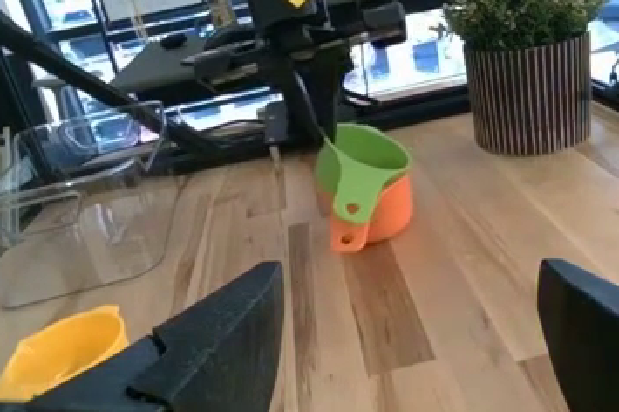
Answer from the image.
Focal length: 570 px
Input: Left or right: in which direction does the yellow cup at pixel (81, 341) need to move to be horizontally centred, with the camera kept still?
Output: right
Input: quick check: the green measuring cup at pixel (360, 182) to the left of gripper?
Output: yes
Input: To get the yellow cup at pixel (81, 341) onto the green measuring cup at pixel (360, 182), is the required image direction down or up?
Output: up
